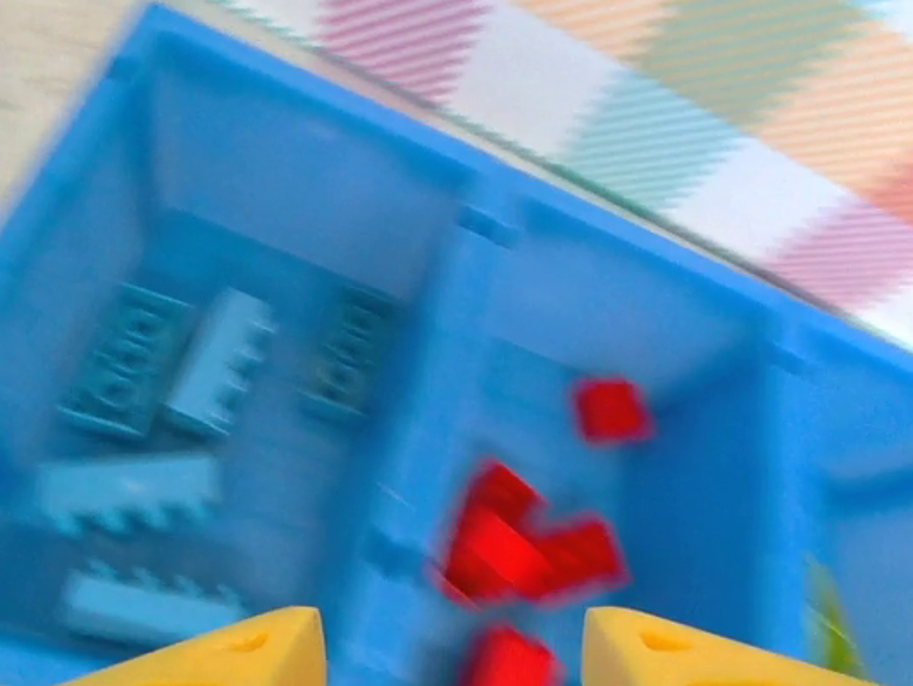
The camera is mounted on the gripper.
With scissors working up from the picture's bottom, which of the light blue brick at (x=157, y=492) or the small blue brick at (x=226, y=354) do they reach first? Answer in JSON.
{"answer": "the light blue brick"}
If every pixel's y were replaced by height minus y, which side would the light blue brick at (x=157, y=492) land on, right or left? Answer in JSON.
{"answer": "left"}
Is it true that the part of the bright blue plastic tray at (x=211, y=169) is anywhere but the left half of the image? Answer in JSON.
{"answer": "no"}
